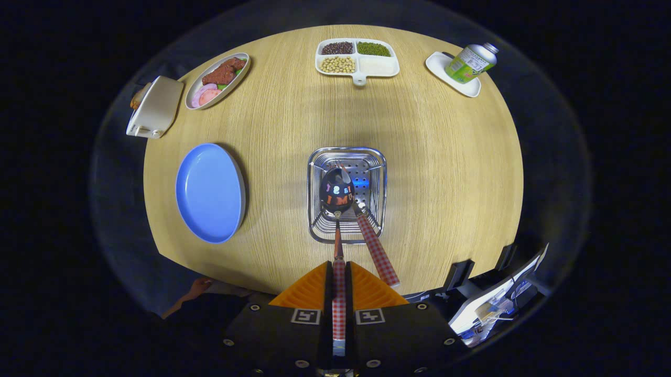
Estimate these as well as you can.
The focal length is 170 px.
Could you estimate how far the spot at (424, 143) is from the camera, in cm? It's about 24.4 centimetres away.
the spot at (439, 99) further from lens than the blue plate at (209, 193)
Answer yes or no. No.
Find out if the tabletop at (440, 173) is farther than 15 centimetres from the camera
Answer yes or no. Yes.
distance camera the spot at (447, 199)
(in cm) Its depth is about 25.2 centimetres.
